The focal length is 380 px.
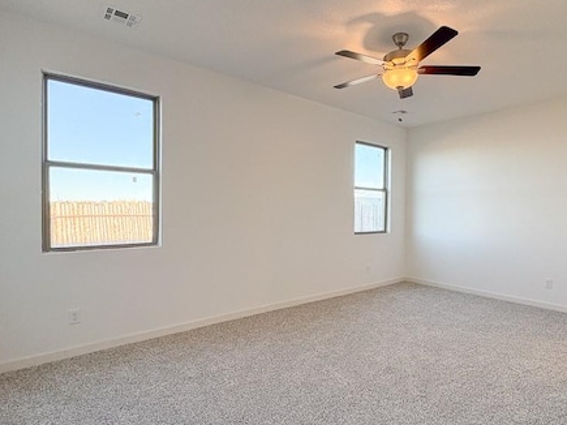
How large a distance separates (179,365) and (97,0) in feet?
8.81

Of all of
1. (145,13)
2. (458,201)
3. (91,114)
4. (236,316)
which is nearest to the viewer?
(145,13)

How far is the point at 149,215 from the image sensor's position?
147 inches

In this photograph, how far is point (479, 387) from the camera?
7.91 ft

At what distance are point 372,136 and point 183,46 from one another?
10.2 ft

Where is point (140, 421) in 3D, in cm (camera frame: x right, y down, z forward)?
(-80, 119, 225)

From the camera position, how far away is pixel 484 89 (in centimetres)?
398

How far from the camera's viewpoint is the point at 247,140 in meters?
4.27

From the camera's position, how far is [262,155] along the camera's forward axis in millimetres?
4401

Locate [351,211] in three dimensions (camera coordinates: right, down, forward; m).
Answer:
(1.00, -0.01, 5.34)

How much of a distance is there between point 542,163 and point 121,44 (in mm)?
4790

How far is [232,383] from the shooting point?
105 inches

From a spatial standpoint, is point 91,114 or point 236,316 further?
point 236,316

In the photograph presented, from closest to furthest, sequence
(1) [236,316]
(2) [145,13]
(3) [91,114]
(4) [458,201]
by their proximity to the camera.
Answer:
(2) [145,13] → (3) [91,114] → (1) [236,316] → (4) [458,201]

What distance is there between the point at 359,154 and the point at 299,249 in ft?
5.94

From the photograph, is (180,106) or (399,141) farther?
(399,141)

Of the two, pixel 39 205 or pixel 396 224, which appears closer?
pixel 39 205

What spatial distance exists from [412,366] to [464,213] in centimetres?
317

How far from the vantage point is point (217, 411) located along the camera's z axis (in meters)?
2.31

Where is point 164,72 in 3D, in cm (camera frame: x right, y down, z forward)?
(-108, -131, 372)

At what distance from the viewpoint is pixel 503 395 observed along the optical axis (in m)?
2.29

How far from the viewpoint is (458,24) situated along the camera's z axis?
2632mm

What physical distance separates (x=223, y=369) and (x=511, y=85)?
157 inches
